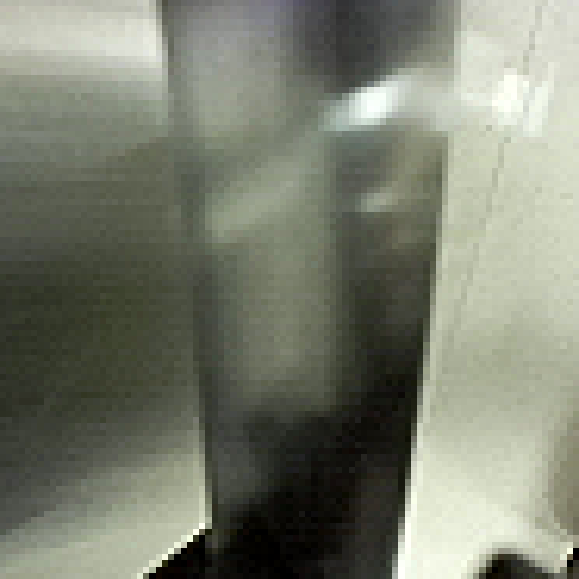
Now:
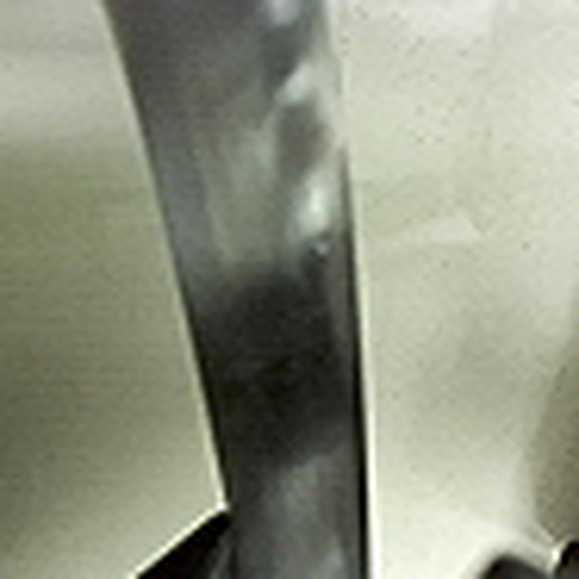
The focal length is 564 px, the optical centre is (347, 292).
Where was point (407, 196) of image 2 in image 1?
[477, 183]
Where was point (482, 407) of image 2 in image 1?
[514, 397]
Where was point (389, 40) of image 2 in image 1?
[485, 28]
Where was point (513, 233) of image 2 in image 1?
[575, 231]
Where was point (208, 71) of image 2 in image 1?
moved
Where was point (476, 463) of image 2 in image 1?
[499, 451]
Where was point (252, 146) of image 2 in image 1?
moved
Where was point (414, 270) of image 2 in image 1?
[472, 256]
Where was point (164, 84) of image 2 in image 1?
moved
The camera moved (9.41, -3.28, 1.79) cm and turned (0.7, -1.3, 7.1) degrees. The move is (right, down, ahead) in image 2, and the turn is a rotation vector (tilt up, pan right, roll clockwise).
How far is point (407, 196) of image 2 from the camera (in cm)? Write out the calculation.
In image 1: (477, 183)
Lens distortion: small
Corrected for the turn = (477, 183) rotated by (-0.7, 1.3, -7.1) degrees = (476, 174)
Shift in x = 476 - 407 = 69 px
Pixels from centre = 476 - 347 = 129 px
Depth = (focal length * move right - pixels from centre * move ahead) / shift = (564 * 9.41 - 129 * 1.79) / 69 = (5307.24 - 230.91) / 69 = 5076.33 / 69 = 73.6 cm
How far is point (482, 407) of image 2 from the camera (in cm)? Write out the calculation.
In image 1: (514, 397)
Lens distortion: small
Corrected for the turn = (514, 397) rotated by (-0.7, 1.3, -7.1) degrees = (541, 382)
Shift in x = 541 - 482 = 59 px
Pixels from centre = 541 - 347 = 194 px
Depth = (focal length * move right - pixels from centre * move ahead) / shift = (564 * 9.41 - 194 * 1.79) / 59 = (5307.24 - 347.26) / 59 = 4959.98 / 59 = 84.1 cm
